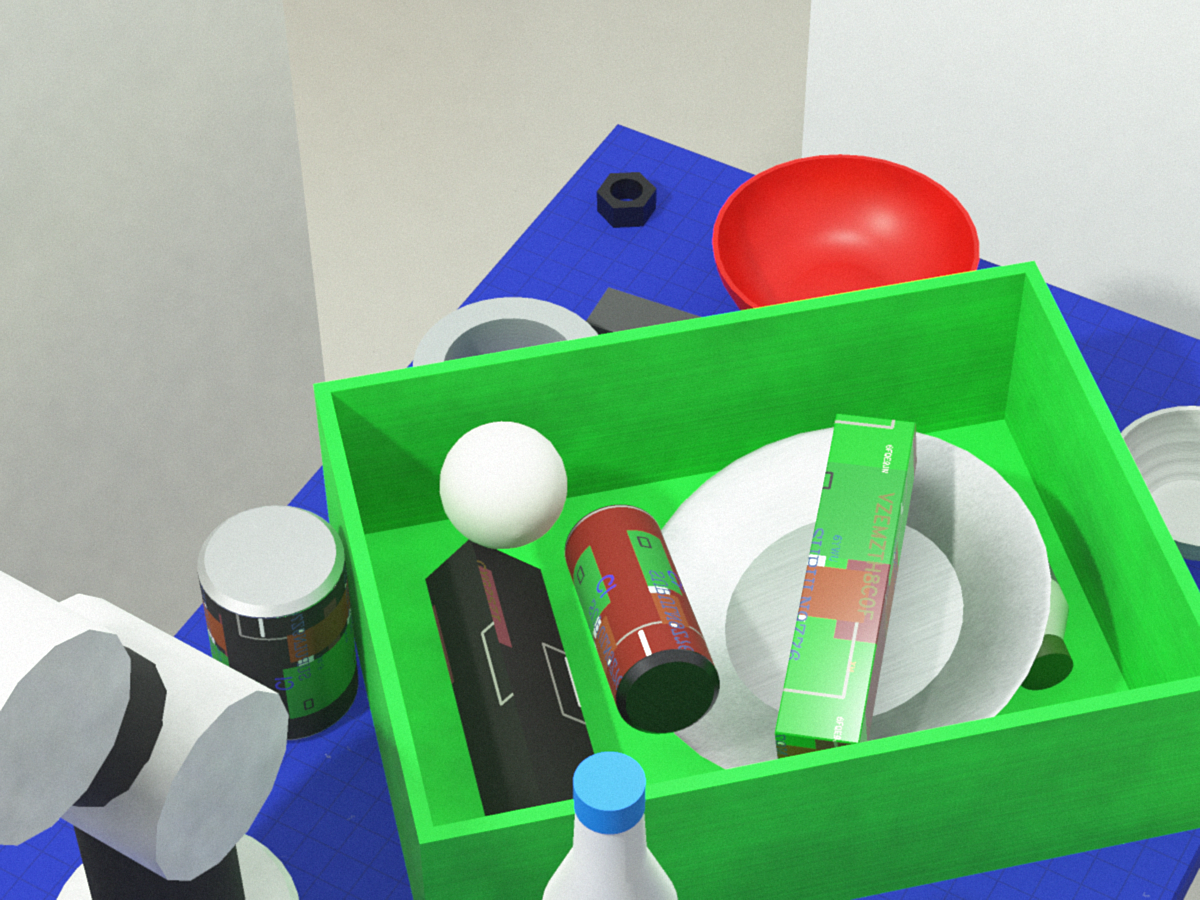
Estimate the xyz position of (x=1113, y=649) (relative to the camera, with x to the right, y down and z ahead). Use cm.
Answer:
(27.4, 10.6, 149.1)

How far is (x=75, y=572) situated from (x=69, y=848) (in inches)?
21.51

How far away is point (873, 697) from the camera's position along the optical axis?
1407 mm

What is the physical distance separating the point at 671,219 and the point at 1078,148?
428mm

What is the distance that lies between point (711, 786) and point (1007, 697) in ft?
0.622

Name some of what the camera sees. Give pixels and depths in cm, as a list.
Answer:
- bowl [838,230]: 170.9 cm
- can [641,620]: 139.0 cm

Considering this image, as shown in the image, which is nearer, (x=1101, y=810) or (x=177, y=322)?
(x=1101, y=810)

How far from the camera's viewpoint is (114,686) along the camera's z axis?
1.101 meters

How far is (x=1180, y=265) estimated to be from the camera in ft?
6.726

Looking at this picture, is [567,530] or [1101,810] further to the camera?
[567,530]

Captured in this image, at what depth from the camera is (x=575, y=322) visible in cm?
160.4

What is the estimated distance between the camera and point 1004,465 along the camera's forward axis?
5.208 ft

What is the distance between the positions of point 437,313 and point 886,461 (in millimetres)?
1500

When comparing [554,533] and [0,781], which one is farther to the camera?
[554,533]

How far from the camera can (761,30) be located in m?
3.221

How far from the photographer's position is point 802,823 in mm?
1334

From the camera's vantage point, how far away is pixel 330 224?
3.002 meters

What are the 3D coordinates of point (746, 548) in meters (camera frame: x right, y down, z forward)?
(0.079, 0.053, 1.509)
